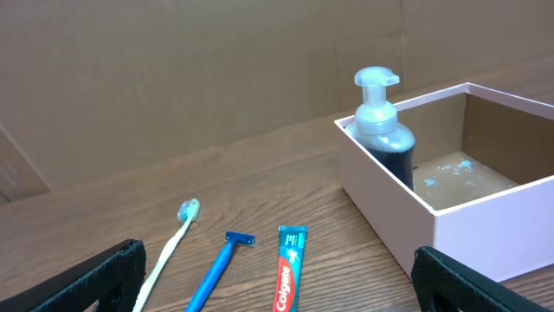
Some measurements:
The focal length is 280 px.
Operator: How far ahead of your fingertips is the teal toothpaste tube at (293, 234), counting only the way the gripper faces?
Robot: 7 in.
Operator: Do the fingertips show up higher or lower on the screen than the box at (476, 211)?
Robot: Lower.
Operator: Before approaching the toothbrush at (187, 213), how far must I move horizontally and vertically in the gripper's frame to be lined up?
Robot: 5 in to the left, then 7 in down.
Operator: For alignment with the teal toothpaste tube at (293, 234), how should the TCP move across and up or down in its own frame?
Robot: 1 in to the right, then 6 in down.
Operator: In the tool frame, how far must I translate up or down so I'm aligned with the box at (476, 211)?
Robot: 2 in down.
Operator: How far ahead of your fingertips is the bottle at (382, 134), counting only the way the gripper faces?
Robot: 8 in.
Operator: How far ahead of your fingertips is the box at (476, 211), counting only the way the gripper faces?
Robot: 3 in.
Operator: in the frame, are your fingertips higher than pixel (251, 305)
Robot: Yes.
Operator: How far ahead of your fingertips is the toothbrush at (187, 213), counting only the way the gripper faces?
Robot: 10 in.
